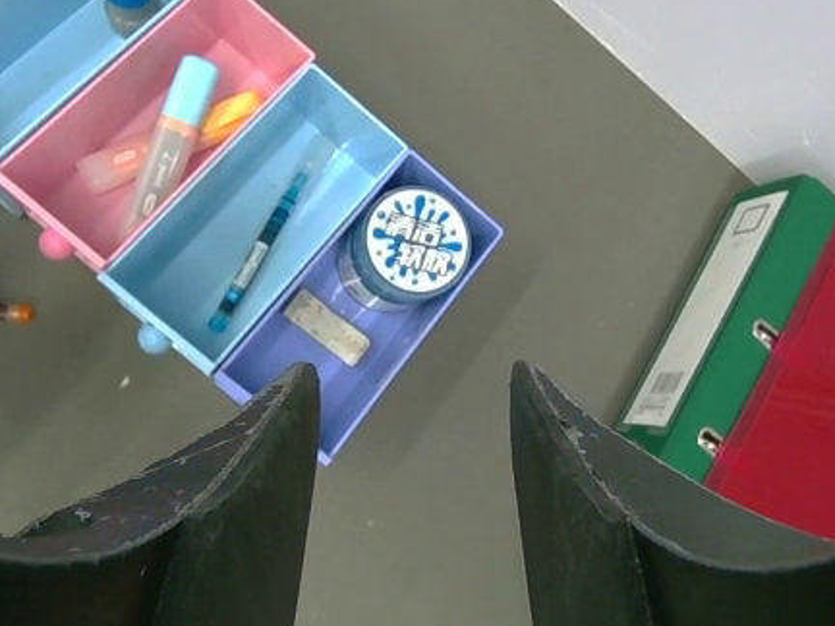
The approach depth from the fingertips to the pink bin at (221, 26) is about 13.6 inches.
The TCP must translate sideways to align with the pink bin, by 5.0 inches left.
